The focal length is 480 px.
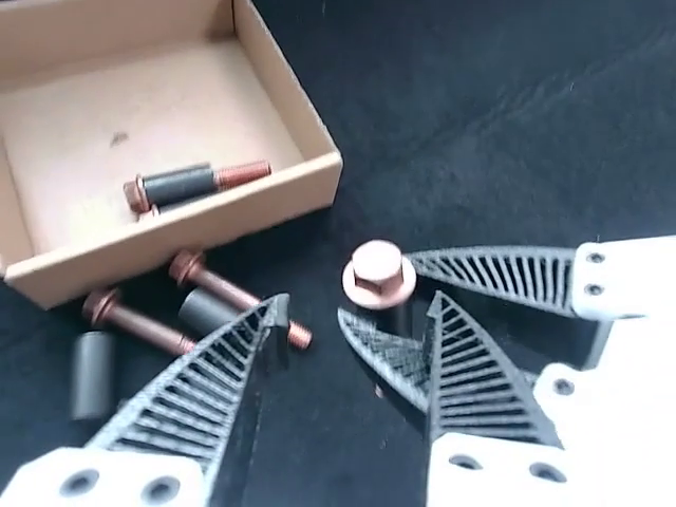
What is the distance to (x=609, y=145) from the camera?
0.987ft

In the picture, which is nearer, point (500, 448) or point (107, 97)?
point (500, 448)

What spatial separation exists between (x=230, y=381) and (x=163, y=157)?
0.615 ft

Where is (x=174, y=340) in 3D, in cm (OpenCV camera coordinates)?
(-6.7, 4.1, 20.8)

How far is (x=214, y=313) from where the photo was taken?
0.21 metres

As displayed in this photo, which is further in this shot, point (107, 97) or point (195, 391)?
point (107, 97)

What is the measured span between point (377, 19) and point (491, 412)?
0.946 ft

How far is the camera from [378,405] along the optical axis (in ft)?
0.72

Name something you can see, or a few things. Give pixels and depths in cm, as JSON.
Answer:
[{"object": "box", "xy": [290, 105], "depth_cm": 24.7}]

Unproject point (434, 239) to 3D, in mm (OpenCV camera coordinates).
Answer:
(56, -4, 256)

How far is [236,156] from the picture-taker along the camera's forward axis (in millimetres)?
254

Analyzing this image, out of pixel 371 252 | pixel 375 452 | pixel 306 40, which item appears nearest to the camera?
pixel 371 252

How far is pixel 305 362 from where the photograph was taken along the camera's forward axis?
0.728 feet

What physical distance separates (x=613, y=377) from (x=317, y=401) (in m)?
0.14

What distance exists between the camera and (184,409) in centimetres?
8.1

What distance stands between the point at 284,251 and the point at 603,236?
18.1 cm

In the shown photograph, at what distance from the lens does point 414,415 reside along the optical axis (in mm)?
114

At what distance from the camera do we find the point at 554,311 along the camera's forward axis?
0.365ft
